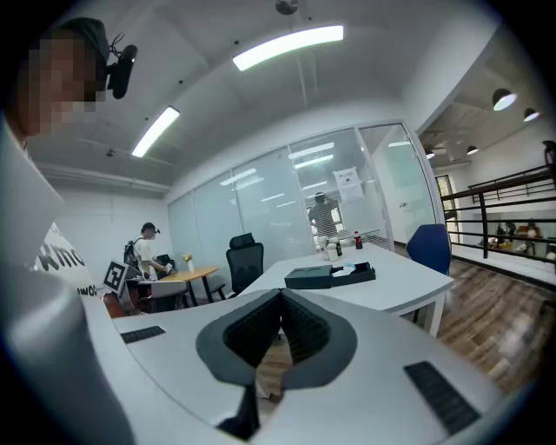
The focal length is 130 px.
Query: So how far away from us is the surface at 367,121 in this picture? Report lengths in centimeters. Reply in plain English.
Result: The surface at 367,121 is at a depth of 158 centimeters.
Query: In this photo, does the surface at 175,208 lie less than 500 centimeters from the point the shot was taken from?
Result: yes
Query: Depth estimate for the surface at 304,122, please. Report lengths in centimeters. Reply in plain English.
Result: The camera sees the surface at 304,122 at a depth of 189 centimeters.
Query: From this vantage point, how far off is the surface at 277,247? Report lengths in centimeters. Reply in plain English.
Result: The range from the camera to the surface at 277,247 is 196 centimeters.
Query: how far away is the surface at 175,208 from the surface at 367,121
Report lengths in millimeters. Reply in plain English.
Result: The surface at 175,208 lies at a distance from the surface at 367,121 of about 4372 millimeters.
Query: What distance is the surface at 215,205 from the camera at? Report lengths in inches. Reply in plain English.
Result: From the lens, the surface at 215,205 is about 90 inches away.
